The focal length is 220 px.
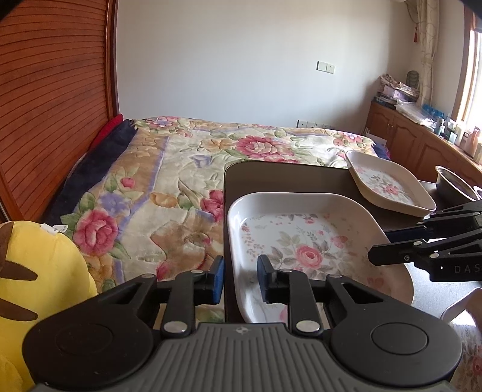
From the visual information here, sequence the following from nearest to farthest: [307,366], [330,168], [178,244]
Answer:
1. [307,366]
2. [330,168]
3. [178,244]

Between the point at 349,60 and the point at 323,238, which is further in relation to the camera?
the point at 349,60

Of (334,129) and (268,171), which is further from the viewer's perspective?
(334,129)

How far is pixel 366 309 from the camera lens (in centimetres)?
6.1

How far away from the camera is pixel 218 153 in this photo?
0.903 m

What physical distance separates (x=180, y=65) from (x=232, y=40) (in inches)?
19.12

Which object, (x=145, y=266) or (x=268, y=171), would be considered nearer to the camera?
(x=268, y=171)

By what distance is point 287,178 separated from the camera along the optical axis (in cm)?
29.3

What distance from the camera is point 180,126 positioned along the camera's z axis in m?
1.088

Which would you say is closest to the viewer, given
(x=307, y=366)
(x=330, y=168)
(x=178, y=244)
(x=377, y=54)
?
(x=307, y=366)

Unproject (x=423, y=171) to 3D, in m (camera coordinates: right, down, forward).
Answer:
(1.405, -0.294, 1.307)

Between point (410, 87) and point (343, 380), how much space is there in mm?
2460

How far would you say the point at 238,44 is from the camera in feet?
4.915

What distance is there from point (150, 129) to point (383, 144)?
6.418ft

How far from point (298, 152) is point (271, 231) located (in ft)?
2.965

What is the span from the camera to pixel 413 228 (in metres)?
0.174

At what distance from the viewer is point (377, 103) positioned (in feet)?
5.793

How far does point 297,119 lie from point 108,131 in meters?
1.683

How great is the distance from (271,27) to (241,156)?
1413mm

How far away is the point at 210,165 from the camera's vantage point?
82.8 cm

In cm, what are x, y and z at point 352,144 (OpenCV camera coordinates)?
(65.0, -38.5, 119.4)

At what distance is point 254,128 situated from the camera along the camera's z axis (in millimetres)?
1189

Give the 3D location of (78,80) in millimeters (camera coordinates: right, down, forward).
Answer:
(-582, -456, 528)
